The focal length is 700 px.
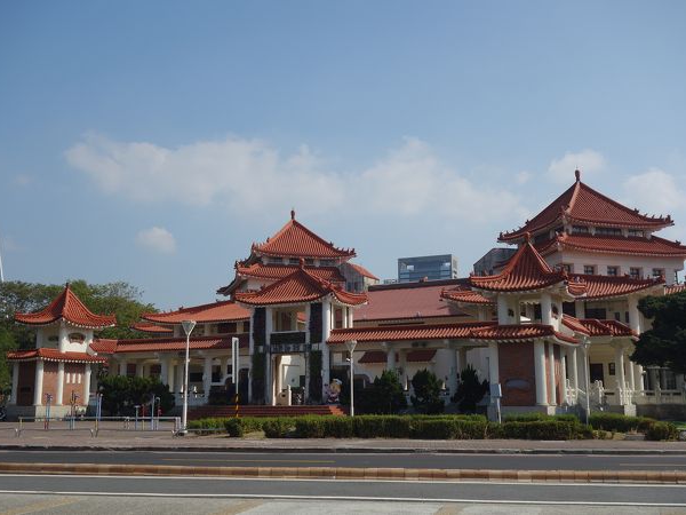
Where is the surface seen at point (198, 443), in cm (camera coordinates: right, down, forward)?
(-506, 649, 2452)

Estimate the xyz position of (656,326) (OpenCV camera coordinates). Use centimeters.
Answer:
(1777, 392, 3978)

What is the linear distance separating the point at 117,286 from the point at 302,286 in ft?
133

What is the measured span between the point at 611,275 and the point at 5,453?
41934 mm

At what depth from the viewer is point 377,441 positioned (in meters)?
25.4

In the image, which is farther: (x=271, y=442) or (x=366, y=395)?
(x=366, y=395)

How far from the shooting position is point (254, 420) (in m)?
31.2

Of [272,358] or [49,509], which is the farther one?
[272,358]

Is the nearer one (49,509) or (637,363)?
(49,509)

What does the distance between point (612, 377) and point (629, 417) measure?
1676cm

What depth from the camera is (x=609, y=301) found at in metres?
46.5

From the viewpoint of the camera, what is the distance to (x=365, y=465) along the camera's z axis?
57.4 feet

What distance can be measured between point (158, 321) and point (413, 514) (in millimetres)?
45090

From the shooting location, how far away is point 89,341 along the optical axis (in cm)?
5409

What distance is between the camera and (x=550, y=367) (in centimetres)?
3405

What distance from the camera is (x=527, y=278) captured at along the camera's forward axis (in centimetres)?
3589

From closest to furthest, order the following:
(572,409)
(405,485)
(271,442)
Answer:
1. (405,485)
2. (271,442)
3. (572,409)

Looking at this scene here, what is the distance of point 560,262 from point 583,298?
5.43 meters

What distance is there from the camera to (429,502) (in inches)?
452

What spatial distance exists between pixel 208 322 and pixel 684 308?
31.6 meters

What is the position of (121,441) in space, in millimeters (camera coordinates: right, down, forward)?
(-8165, 6774, 25892)

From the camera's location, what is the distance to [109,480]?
15007 mm

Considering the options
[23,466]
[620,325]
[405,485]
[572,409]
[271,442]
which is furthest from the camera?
[620,325]
